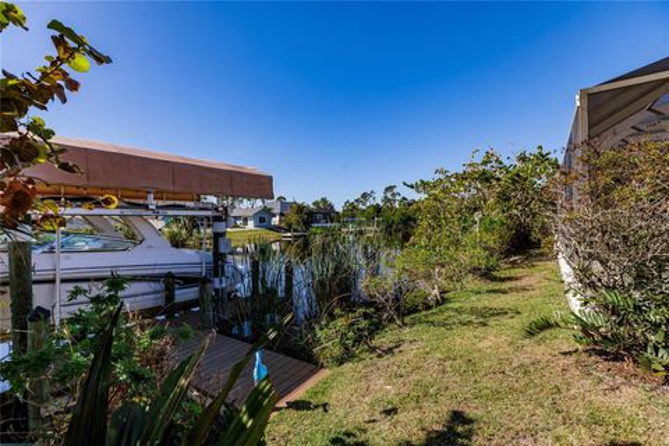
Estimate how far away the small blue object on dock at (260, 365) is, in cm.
267.6
